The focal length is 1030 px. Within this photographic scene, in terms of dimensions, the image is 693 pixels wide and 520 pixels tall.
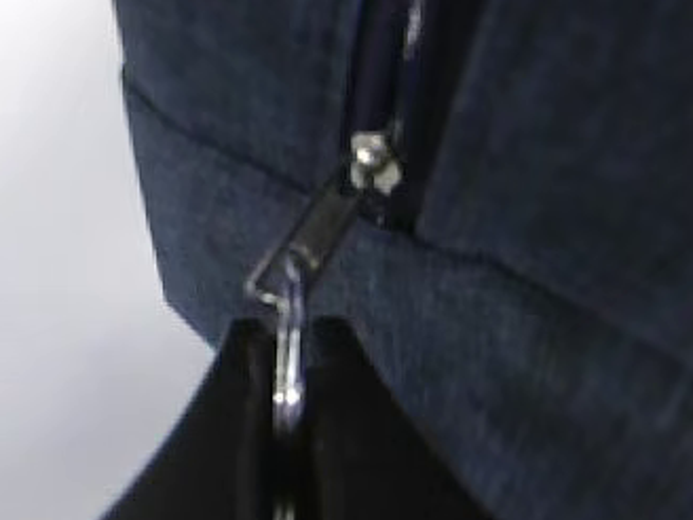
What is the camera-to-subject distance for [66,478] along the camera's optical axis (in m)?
0.227

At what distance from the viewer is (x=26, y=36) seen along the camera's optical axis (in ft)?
1.113

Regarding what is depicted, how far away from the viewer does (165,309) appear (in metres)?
0.251

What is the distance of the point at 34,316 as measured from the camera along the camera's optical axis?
0.257 meters

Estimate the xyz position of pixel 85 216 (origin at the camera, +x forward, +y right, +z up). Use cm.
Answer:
(27.7, -7.0, 1.2)

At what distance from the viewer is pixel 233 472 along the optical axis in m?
0.086

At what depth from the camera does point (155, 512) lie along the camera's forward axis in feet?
0.264

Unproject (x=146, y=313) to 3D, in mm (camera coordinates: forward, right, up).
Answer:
(251, -49, -13)

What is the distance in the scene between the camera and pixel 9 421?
0.239m

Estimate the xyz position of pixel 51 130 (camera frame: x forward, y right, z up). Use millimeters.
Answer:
(304, -88, 39)

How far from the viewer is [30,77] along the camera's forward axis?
12.74 inches

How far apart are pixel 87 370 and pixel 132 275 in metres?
0.028

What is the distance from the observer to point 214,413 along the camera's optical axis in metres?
0.095
